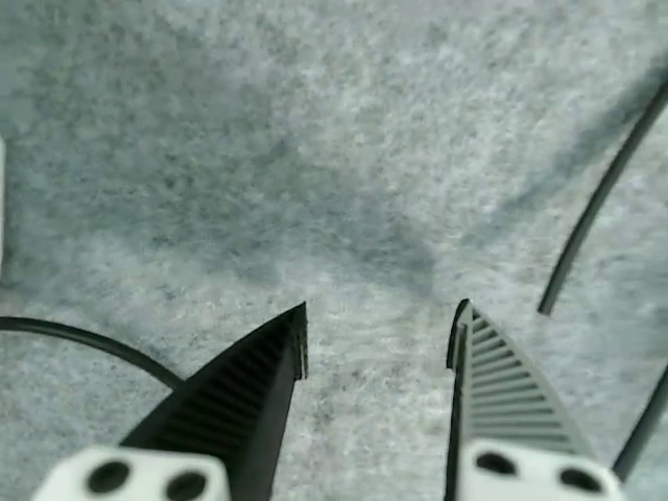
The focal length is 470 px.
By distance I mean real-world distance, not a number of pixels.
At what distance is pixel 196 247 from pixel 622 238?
112mm

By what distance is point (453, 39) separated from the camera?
0.11 metres

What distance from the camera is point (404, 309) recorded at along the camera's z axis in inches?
5.22

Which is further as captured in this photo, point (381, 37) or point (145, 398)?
point (145, 398)

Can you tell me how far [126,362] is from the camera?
142mm

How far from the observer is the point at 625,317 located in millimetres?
132

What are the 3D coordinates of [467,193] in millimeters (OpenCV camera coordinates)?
(34, -15, 120)

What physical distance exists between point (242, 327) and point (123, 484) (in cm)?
6.7

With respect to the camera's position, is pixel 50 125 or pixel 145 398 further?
pixel 145 398

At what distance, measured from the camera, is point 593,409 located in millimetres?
144

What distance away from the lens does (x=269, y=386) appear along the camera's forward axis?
10.1cm

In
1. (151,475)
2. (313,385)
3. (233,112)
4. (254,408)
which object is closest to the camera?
(151,475)

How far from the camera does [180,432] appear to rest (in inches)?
3.28

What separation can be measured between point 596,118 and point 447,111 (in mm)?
35

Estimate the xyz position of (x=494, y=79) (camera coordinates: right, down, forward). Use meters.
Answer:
(0.037, -0.040, 0.110)

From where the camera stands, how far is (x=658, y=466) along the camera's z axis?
0.497 ft

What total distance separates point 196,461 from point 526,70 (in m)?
0.10
